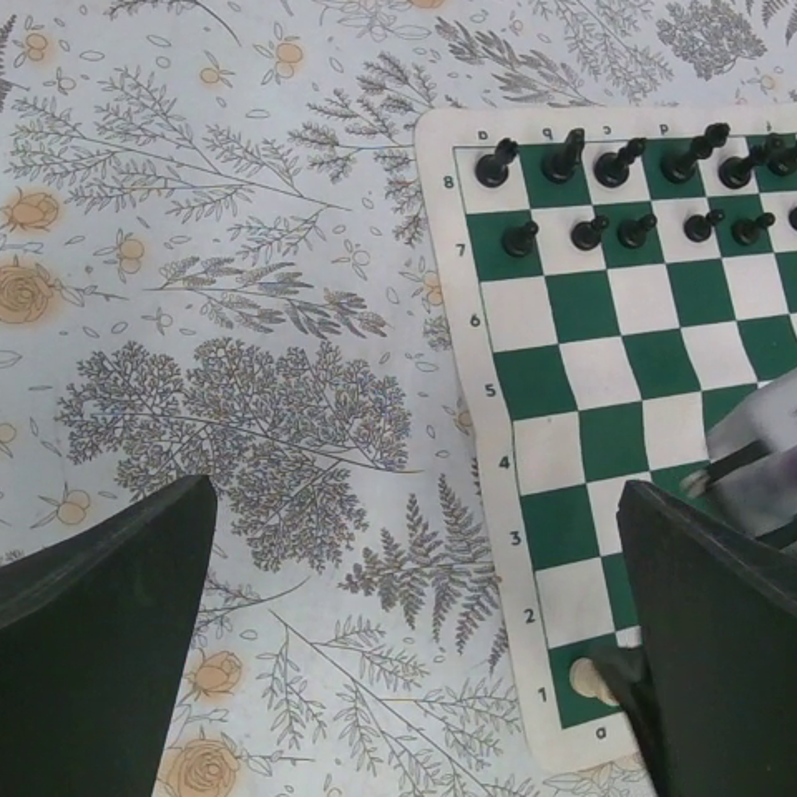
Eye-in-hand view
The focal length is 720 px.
### Which way is the board near (x=615, y=339) from the gripper, left or right?
Right.

### From the tips of the fingers, how far is it to the pawn near (x=698, y=224)?
31.5 cm.

### Along the approach axis, how far is the board near (x=615, y=339) ahead of the jaws?
18.9 cm.

